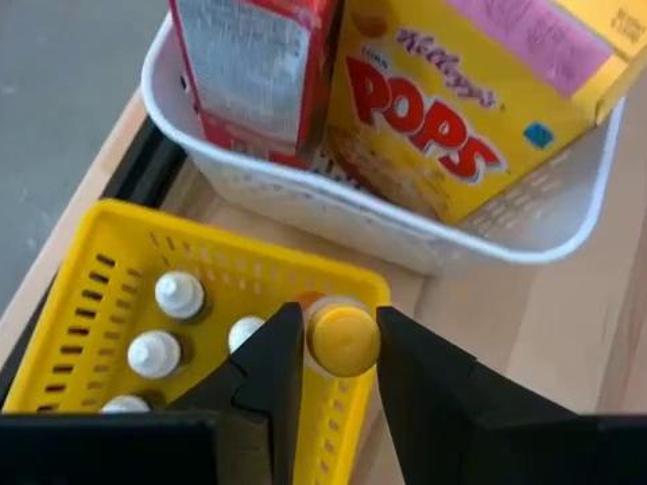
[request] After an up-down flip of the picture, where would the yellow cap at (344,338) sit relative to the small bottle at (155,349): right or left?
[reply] right
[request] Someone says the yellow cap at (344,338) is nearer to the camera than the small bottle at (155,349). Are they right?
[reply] yes
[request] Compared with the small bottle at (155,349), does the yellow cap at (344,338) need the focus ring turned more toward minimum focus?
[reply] yes
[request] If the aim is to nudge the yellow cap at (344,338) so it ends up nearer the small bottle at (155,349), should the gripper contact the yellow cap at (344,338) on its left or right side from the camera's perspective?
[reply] right
